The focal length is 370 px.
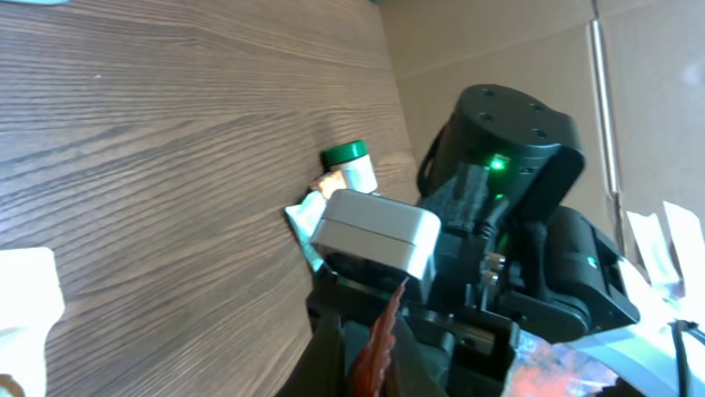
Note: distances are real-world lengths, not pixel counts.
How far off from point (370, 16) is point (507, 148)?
0.812 m

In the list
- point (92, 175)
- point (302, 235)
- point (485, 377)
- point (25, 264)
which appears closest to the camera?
point (485, 377)

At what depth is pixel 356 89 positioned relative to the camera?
29.10 inches

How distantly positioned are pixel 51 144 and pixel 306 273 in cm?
32.0

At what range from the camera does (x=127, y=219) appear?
310 millimetres

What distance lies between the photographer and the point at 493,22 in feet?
2.666

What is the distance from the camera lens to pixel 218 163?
15.95 inches

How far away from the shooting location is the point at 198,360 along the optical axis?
0.346 metres

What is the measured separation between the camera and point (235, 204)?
41.7 cm

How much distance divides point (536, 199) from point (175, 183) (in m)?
0.314

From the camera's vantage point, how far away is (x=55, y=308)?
246 millimetres

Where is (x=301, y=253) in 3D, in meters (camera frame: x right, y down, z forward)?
(-0.070, 0.076, 0.505)

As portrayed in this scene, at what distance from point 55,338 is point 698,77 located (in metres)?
1.036

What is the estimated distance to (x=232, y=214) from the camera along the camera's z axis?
41.0 centimetres

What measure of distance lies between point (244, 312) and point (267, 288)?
4.3cm

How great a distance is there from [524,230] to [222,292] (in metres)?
0.302

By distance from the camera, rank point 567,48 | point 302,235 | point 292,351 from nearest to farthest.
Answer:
point 292,351 → point 302,235 → point 567,48

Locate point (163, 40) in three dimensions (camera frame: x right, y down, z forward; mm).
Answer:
(-189, -158, 368)

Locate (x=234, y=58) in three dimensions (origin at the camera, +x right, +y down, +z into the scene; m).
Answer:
(-0.145, -0.172, 0.453)

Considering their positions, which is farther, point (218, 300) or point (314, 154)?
point (314, 154)

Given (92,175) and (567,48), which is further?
(567,48)

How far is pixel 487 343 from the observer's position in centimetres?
16.3
